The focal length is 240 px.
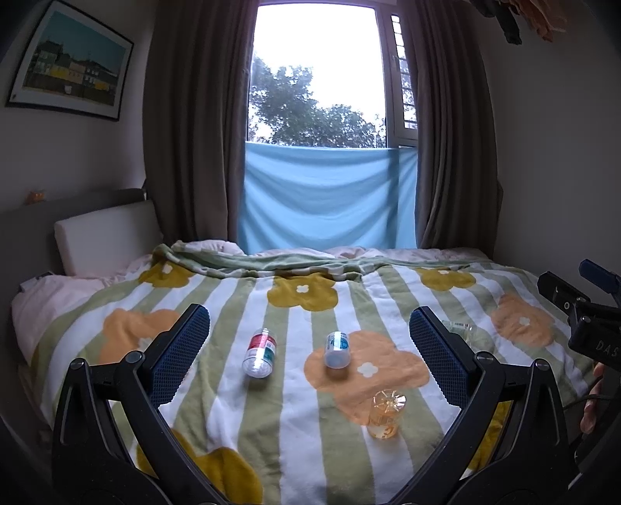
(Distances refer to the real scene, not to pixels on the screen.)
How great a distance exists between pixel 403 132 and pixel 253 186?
0.957 meters

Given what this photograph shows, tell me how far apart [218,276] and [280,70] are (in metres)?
1.211

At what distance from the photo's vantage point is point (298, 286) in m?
0.834

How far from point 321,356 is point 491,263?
102.8cm

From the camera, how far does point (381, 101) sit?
126.4 centimetres

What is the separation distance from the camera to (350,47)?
3.782 feet

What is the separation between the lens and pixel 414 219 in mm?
1381

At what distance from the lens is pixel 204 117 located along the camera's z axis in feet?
3.207

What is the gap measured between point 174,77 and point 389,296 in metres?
1.491

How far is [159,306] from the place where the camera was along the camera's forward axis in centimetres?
56.4

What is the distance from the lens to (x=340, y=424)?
0.325 metres

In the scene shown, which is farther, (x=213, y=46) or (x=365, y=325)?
(x=213, y=46)

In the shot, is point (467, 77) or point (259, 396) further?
point (467, 77)

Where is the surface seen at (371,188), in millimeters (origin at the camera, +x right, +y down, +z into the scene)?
(354, -309, 1348)

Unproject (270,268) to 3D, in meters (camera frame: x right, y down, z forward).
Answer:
(-0.155, 0.107, 0.920)

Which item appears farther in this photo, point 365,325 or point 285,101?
point 285,101

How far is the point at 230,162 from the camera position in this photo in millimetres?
1109

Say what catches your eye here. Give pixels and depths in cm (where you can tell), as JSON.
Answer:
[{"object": "blue-labelled white bottle", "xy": [337, 349], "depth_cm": 47.9}, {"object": "blanket", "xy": [295, 435], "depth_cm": 30.1}, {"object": "small clear amber cup", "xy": [385, 415]}, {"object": "red-and-green labelled bottle", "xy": [260, 352], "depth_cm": 45.0}]
